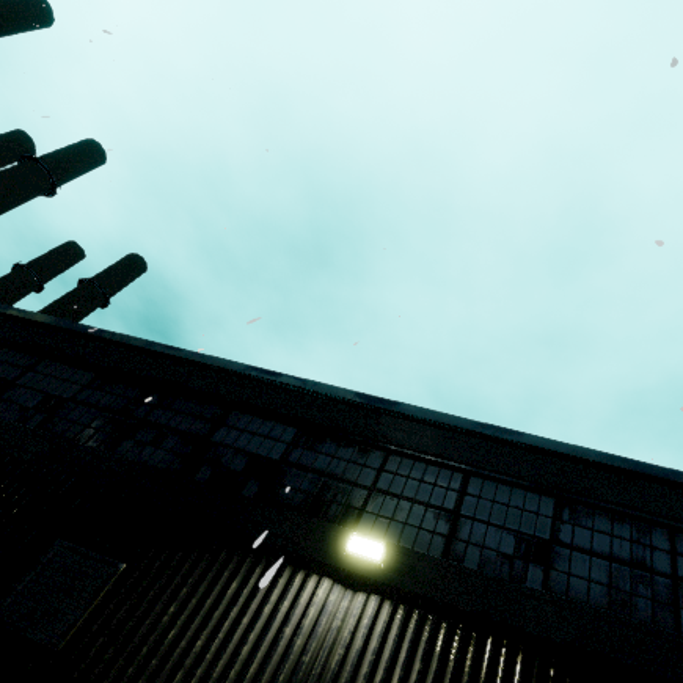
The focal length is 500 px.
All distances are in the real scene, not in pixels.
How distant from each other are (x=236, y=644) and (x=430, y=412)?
155 inches

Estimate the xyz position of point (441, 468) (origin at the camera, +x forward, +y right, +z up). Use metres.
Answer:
(6.99, 1.46, -1.85)

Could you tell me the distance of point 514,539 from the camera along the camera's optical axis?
6.02 metres

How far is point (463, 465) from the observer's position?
6.88 meters

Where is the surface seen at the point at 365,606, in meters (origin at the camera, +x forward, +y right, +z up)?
(5.43, 0.27, -2.99)

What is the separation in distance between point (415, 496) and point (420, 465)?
1.77ft

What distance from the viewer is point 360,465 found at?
717cm

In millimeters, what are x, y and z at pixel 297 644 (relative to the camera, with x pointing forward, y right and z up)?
(5192, -457, -3233)

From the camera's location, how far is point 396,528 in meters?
6.31

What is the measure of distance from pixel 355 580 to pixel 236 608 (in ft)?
4.44

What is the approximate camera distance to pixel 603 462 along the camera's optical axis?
649 cm

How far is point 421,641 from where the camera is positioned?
5.07 m

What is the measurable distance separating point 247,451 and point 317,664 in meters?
3.26

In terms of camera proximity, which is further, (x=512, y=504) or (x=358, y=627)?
(x=512, y=504)

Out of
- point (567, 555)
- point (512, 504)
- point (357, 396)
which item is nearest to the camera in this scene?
point (567, 555)

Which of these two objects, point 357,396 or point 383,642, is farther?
point 357,396

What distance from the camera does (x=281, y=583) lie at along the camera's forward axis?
226 inches

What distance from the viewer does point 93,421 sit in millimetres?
8320

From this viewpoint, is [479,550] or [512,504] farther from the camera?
[512,504]

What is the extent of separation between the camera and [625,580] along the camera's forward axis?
5.46m

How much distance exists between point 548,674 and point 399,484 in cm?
287

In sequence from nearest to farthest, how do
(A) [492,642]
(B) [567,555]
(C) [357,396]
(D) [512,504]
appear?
(A) [492,642]
(B) [567,555]
(D) [512,504]
(C) [357,396]

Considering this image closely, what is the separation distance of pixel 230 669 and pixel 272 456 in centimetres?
290
